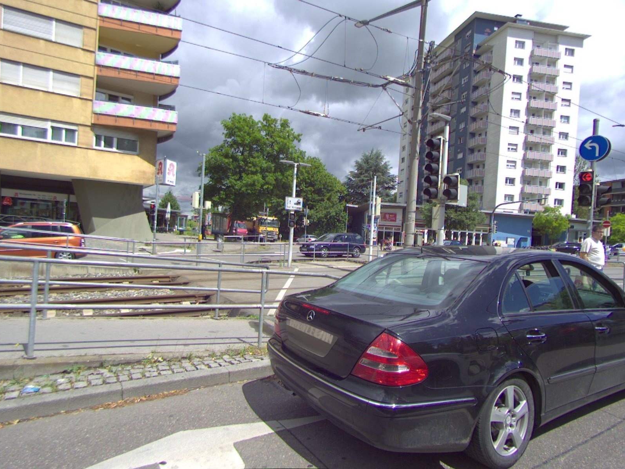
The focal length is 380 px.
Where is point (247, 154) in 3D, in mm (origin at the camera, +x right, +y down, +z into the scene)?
(-5201, -6157, 30535)

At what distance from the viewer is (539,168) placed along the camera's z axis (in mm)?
67525

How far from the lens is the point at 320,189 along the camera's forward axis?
64.4m

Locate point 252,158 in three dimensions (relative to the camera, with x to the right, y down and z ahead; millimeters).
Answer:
(-4769, -5820, 30402)

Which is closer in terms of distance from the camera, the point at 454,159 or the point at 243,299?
the point at 243,299

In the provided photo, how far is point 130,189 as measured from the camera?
2463 cm

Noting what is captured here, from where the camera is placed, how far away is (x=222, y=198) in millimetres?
30434

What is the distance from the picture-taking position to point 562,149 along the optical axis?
2731 inches

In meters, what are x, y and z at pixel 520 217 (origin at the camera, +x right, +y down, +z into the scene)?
(33.42, -2.62, 63.96)

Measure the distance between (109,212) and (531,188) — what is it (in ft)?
218

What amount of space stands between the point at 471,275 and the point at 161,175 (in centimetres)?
2334

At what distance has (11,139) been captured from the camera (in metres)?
20.4

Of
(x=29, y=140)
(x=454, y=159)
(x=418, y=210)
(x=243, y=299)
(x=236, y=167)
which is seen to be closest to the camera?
(x=243, y=299)

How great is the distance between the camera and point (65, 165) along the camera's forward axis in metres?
21.7

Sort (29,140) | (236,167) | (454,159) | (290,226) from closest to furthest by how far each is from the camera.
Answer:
1. (29,140)
2. (236,167)
3. (290,226)
4. (454,159)

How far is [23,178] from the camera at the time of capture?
23929 mm

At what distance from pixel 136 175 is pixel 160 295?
1782cm

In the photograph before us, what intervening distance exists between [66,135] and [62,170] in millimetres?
2056

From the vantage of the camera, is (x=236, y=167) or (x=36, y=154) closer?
(x=36, y=154)

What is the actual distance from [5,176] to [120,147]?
25.4 feet

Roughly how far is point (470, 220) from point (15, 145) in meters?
49.0

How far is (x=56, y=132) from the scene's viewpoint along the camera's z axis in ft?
71.3

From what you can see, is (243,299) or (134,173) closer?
(243,299)
